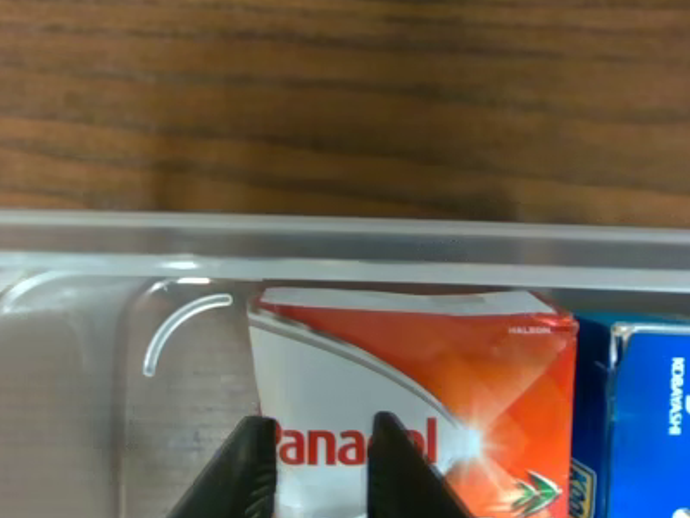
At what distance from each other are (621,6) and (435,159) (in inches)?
2.72

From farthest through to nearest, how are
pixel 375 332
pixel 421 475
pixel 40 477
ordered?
pixel 40 477 → pixel 375 332 → pixel 421 475

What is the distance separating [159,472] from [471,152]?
0.407ft

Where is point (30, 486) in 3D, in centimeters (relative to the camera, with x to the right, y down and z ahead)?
(-8.8, 6.3, 15.1)

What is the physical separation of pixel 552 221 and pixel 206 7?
0.114m

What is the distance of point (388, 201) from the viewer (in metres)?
0.157

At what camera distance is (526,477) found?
119mm

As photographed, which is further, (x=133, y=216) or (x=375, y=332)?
(x=133, y=216)

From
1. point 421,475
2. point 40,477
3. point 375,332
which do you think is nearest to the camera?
point 421,475

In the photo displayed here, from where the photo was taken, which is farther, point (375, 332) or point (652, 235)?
point (652, 235)

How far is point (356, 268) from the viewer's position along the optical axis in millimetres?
156

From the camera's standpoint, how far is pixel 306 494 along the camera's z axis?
0.352 ft

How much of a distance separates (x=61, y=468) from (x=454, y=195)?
133mm

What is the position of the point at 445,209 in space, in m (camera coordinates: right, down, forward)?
(0.028, -0.014, 0.158)

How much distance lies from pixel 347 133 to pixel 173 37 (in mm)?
56

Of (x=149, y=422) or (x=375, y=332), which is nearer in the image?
(x=375, y=332)

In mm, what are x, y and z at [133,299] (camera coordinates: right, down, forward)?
(-59, 11, 152)

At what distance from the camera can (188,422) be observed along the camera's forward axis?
154 mm

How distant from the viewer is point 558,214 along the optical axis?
0.160 metres

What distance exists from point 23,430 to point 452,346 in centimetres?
12.0

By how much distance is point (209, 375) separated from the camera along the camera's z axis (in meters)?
0.154

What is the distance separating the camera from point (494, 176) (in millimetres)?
159

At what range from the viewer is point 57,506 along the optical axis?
0.152 meters
